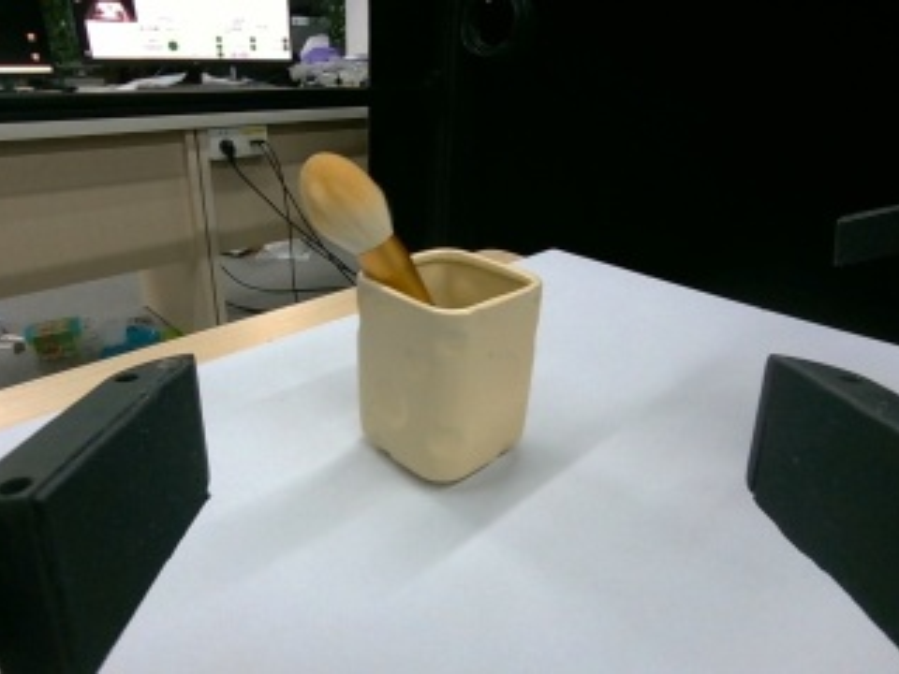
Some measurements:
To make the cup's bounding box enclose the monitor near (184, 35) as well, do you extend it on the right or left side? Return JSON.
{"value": "left"}

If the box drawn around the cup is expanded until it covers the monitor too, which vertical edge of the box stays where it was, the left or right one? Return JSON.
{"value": "right"}

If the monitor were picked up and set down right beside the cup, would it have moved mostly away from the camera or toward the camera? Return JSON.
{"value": "toward the camera"}

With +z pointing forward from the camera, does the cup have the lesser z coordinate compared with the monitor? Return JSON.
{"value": "yes"}

